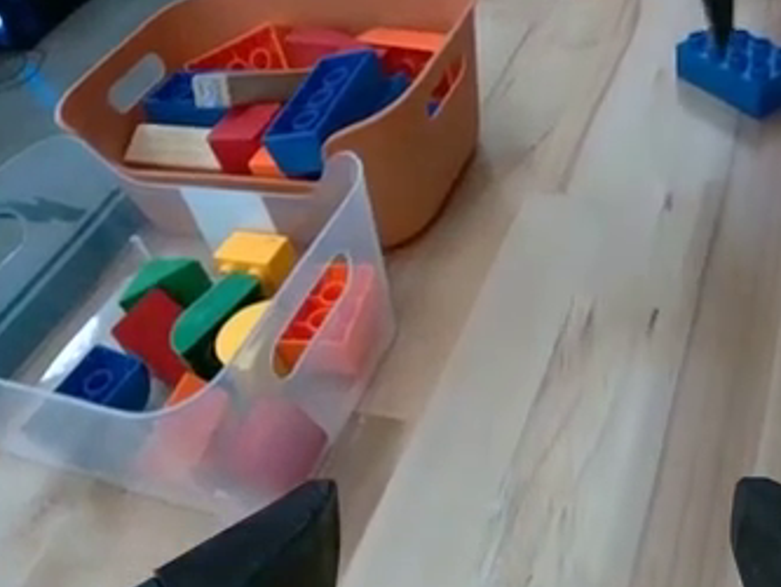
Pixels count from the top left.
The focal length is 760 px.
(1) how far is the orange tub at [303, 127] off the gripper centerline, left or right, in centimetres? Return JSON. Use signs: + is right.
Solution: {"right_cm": -8.2}
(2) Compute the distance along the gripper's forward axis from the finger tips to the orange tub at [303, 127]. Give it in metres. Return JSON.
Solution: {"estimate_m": 0.256}
